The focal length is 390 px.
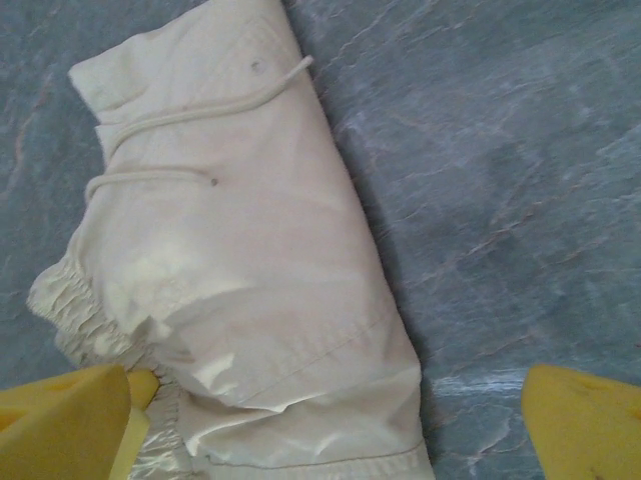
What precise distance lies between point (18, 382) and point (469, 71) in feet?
1.647

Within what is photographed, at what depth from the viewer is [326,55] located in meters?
0.208

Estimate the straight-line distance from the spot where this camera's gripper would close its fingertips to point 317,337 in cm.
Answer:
10.6

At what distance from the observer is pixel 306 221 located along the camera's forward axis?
197mm

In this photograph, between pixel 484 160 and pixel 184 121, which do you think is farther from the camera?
pixel 184 121

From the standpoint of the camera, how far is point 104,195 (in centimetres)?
23.6

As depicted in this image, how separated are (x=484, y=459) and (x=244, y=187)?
19.0cm

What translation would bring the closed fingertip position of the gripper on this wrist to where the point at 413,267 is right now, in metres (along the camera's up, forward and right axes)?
(0.019, 0.112, 0.046)

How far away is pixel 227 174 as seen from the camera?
205mm

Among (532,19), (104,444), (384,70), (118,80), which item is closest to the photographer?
(104,444)

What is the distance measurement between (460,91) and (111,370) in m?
0.177

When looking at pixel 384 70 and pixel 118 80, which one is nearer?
pixel 384 70

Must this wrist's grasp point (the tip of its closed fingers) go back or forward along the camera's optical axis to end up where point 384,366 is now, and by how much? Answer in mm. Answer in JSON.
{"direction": "forward", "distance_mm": 101}

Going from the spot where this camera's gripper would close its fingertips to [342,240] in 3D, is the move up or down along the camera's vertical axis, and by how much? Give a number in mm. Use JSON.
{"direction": "up", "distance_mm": 33}

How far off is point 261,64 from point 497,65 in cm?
11.3

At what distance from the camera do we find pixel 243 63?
0.202 metres

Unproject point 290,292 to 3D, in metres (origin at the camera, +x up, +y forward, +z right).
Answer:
(-0.029, 0.201, -0.017)

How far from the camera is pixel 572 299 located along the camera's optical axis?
0.577 ft

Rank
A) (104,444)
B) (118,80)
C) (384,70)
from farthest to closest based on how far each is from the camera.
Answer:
(118,80), (384,70), (104,444)

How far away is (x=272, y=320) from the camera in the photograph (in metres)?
0.205

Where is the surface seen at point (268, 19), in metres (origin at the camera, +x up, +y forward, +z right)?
(0.113, 0.202, -0.029)

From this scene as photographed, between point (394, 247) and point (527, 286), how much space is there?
66 mm

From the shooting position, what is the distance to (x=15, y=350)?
397mm

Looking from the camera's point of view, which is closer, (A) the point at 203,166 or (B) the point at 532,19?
(B) the point at 532,19

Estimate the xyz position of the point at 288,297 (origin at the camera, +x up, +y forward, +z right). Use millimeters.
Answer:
(-31, 202, -18)

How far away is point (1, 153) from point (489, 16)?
41.3cm

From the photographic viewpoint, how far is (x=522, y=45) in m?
0.169
